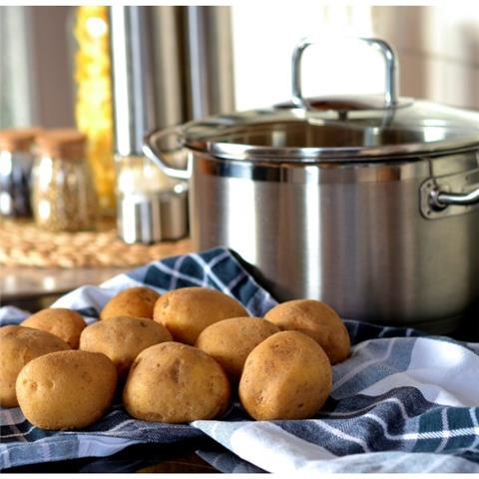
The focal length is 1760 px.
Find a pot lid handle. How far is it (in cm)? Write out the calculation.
Location: (369, 41)
Edges: (292, 72), (398, 69)
Size in pixels = √((398 − 292)² + (72 − 69)²) = 106 px
Actual size ≈ 8.8 cm
Distance from the camera = focal length × actual size / size in pixels = 1760 × 8.8 / 106 = 146.1 cm
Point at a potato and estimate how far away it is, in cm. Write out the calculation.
Location: (176, 385)
Edges: (126, 383), (229, 386)
Size in pixels = √((229 − 126)² + (386 − 383)²) = 103 px
Actual size ≈ 7.0 cm
Distance from the camera = focal length × actual size / size in pixels = 1760 × 7.0 / 103 = 119.6 cm
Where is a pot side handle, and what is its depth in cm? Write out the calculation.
Location: (160, 153)
Edges: (154, 130), (182, 179)
Size in pixels = √((182 − 154)² + (179 − 130)²) = 56 px
Actual size ≈ 4.8 cm
Distance from the camera = focal length × actual size / size in pixels = 1760 × 4.8 / 56 = 150.9 cm
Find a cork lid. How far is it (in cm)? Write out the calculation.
Location: (62, 144)
Edges: (36, 141), (86, 145)
Size in pixels = √((86 − 36)² + (145 − 141)²) = 50 px
Actual size ≈ 5.3 cm
Distance from the camera = focal length × actual size / size in pixels = 1760 × 5.3 / 50 = 186.6 cm
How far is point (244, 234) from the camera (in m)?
1.386
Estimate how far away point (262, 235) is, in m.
1.374
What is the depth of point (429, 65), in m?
2.120
